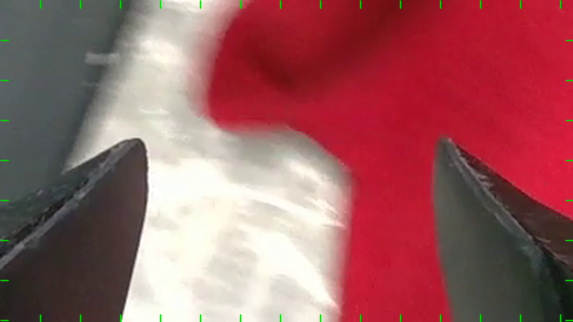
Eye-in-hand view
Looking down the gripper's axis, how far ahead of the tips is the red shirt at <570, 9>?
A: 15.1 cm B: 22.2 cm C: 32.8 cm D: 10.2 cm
A
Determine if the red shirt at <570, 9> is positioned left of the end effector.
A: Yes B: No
B
